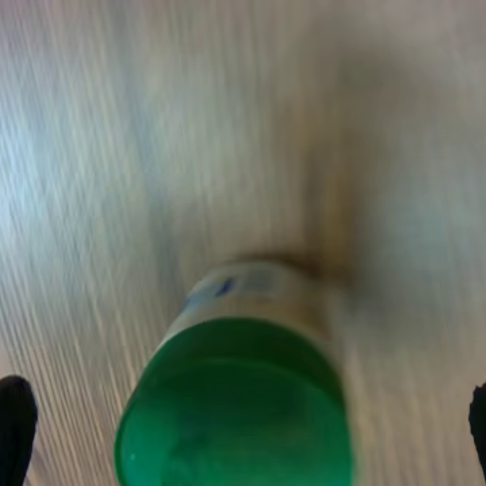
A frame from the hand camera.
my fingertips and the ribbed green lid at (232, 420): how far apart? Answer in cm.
2.1 cm
